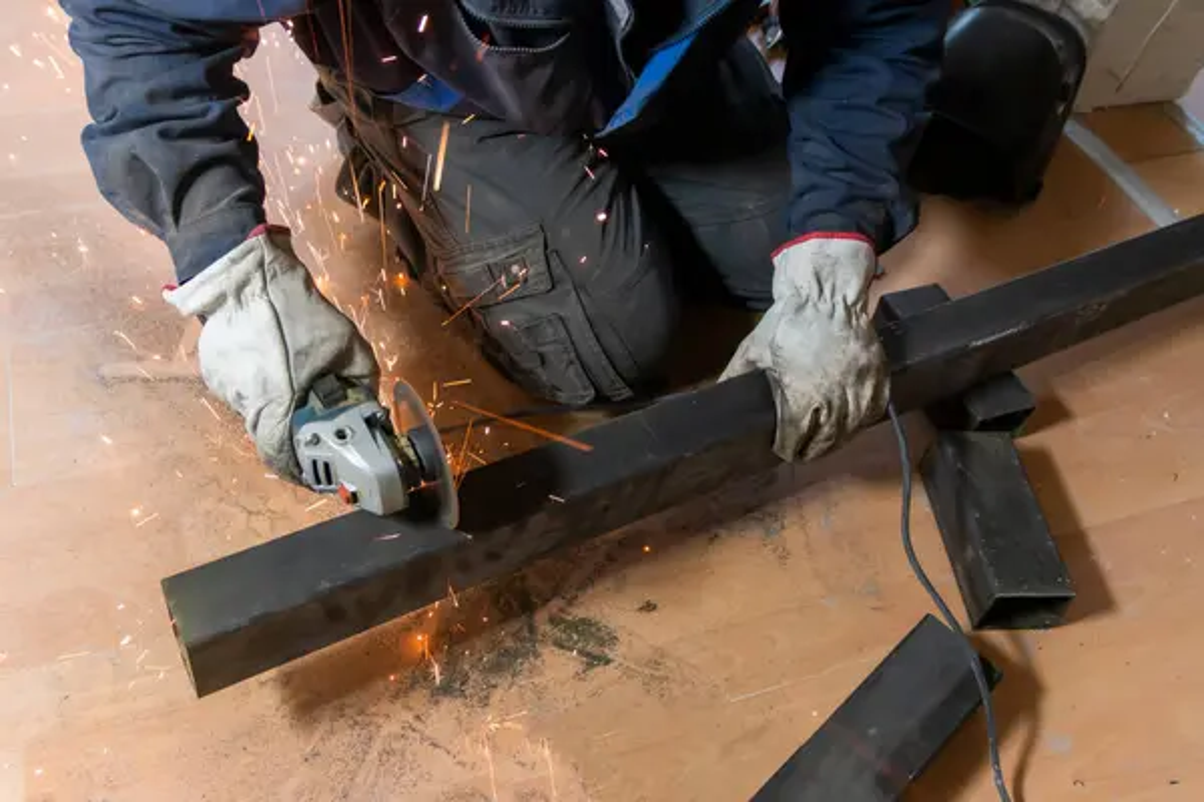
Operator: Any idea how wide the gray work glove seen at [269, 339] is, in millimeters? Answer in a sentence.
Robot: The breadth of the gray work glove seen at [269, 339] is about 124 millimeters.
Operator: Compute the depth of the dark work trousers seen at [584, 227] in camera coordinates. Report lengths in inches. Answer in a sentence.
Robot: The z-distance from the camera to the dark work trousers seen at [584, 227] is 63 inches.
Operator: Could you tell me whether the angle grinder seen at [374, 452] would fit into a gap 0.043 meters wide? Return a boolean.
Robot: False
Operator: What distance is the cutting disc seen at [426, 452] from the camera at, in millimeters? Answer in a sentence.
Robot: Measured from the camera, the cutting disc seen at [426, 452] is 1231 millimeters away.
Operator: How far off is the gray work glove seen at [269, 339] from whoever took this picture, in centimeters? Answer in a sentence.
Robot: The camera is separated from the gray work glove seen at [269, 339] by 132 centimeters.
